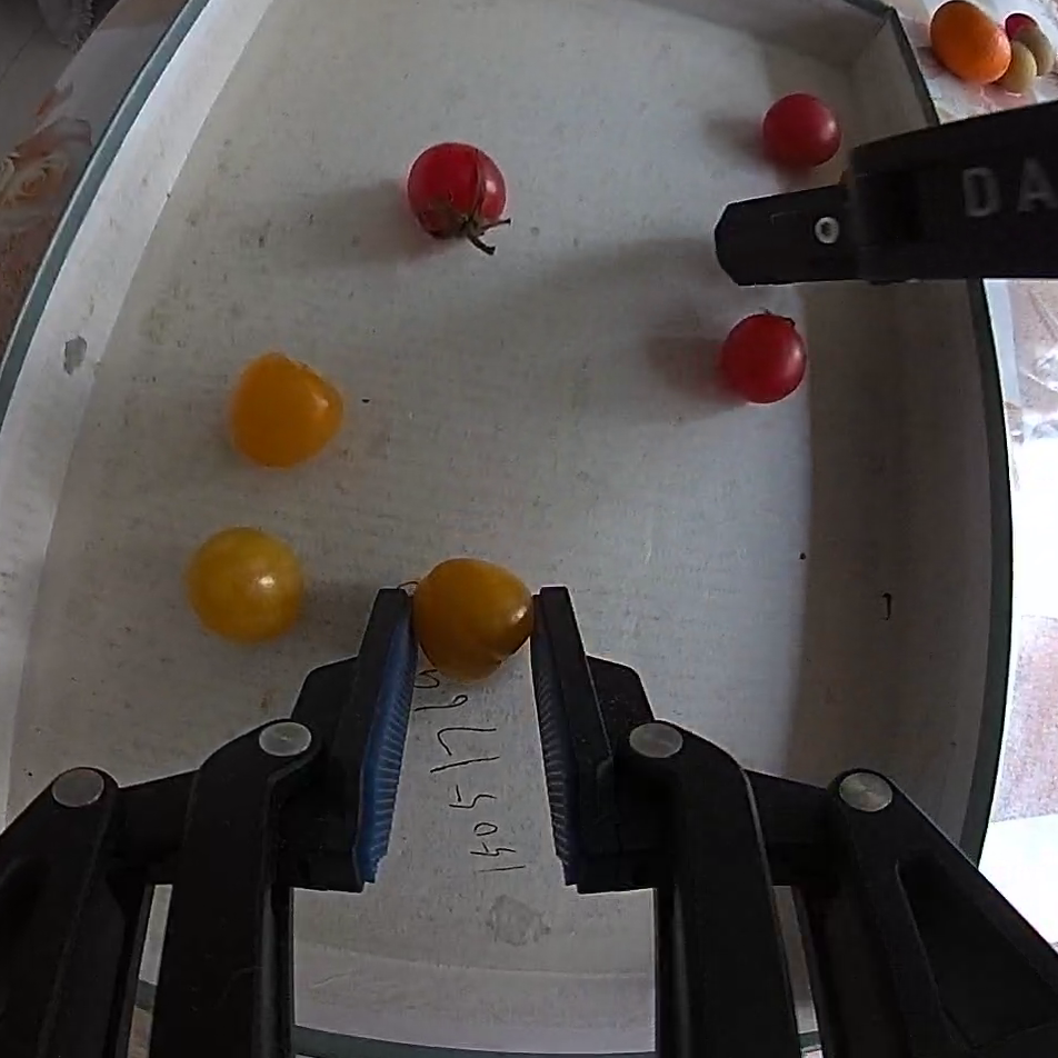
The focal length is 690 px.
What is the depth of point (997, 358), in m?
0.128
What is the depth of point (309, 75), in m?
0.175
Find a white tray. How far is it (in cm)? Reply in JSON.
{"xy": [117, 250], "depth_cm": 14.2}
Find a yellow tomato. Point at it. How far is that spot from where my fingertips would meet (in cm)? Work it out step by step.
Where the fingertips would meet: at (474, 611), depth: about 13.1 cm
Yellow tomato: at (473, 615), depth: about 11.2 cm
Forward = object depth - fingertip depth = 11.2 - 13.1 = -1.9 cm
Right of the fingertips: about 0.0 cm
Down from the fingertips: about -0.4 cm
Straight-line distance = sqrt(forward^2 + right^2 + down^2) = sqrt((-1.9)^2 + 0.0^2 + (-0.4)^2) = 1.9 cm
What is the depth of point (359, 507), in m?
0.138
